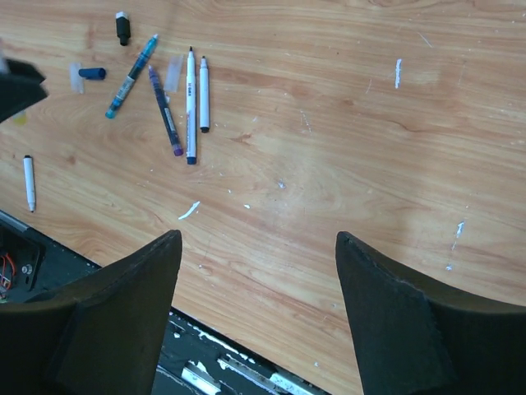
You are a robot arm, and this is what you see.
The gripper's remaining advance to be level with the blue-capped pen at pixel (149, 49) is 30.3 cm.
I need to move sideways to line up with the blue-capped pen at pixel (149, 49), and the move is 12.9 cm left.
